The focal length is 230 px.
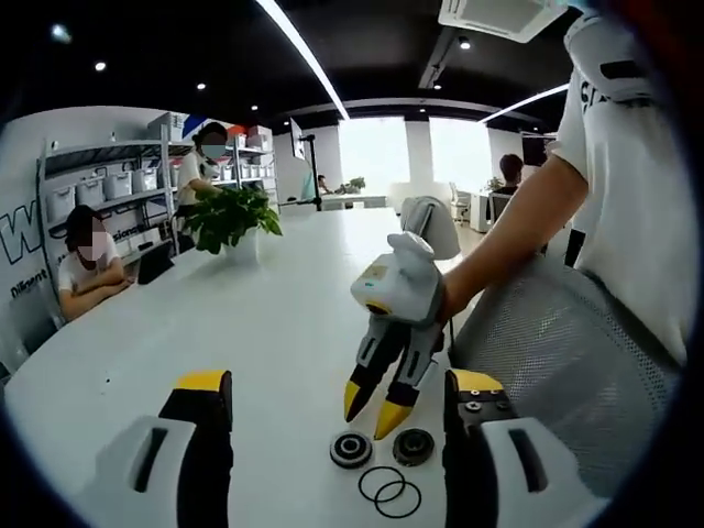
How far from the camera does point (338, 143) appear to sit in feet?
16.909

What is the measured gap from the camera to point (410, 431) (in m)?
0.194

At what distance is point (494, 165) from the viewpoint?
15.605 feet

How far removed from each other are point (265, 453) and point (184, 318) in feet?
1.371

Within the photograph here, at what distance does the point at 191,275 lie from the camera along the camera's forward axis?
0.728 m

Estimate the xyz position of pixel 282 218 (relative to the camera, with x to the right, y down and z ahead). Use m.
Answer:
(-0.530, -0.404, 1.811)

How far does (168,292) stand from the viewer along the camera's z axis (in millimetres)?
601

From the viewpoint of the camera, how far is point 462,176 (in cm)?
500.6

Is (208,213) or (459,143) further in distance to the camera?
(459,143)

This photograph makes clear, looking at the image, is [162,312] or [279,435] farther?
[162,312]

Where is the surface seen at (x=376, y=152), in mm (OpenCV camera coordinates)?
(712, -2802, 5113)

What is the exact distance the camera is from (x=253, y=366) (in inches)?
12.77

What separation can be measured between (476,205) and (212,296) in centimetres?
487.1

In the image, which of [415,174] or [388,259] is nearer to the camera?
[388,259]

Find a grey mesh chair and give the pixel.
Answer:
(549,353)

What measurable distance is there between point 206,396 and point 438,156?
6.073 metres

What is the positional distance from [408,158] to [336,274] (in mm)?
5385

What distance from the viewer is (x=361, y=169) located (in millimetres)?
5271
